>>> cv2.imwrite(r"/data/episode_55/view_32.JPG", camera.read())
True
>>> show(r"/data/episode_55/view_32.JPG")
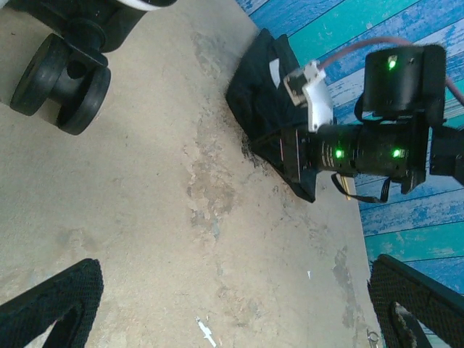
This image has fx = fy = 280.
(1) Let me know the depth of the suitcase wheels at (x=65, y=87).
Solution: 188 millimetres
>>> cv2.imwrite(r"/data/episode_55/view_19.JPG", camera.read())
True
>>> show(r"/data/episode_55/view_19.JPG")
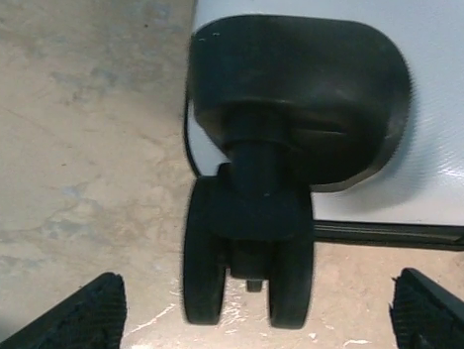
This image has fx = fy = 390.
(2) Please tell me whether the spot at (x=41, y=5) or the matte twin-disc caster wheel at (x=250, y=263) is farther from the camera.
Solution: The spot at (x=41, y=5)
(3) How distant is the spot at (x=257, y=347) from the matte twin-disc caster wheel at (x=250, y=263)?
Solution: 223 millimetres
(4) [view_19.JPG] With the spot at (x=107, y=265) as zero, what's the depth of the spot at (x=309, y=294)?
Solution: -208 millimetres
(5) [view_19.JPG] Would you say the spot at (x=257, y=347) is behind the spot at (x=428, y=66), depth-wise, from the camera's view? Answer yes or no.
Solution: Yes
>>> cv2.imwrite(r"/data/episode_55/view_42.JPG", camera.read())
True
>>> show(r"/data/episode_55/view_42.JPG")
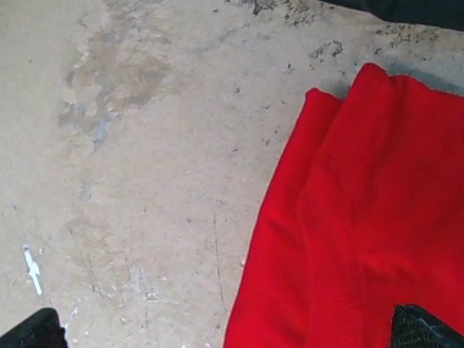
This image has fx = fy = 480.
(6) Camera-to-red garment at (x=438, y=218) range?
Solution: 247 millimetres
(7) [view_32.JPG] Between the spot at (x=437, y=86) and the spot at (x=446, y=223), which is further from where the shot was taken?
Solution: The spot at (x=446, y=223)
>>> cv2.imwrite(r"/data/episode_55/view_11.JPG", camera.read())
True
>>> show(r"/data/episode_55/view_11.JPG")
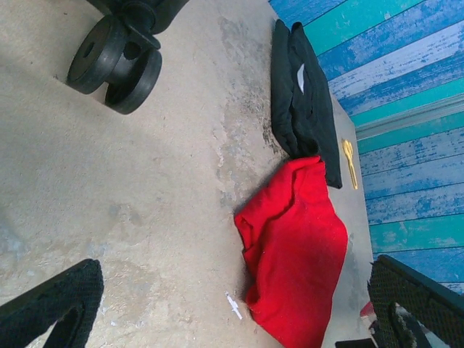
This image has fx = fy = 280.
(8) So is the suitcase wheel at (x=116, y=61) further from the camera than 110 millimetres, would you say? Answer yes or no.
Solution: Yes
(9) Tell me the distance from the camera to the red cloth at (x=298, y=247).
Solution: 379 millimetres
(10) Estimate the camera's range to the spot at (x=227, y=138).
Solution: 347 millimetres
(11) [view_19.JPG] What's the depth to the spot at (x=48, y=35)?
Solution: 355 millimetres
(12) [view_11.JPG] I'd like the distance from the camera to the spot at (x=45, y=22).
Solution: 202 millimetres
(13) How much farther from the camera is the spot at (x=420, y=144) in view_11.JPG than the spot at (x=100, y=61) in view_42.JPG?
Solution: 484 millimetres
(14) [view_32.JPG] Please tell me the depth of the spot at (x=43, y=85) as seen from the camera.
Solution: 170 millimetres
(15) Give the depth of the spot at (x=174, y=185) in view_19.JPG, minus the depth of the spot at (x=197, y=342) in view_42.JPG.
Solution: 61 millimetres
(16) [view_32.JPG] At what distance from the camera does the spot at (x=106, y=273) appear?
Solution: 215 millimetres
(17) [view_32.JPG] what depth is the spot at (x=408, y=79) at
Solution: 261 millimetres
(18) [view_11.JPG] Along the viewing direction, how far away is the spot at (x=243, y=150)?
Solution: 370 millimetres
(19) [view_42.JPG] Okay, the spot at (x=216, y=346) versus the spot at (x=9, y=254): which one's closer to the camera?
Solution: The spot at (x=216, y=346)
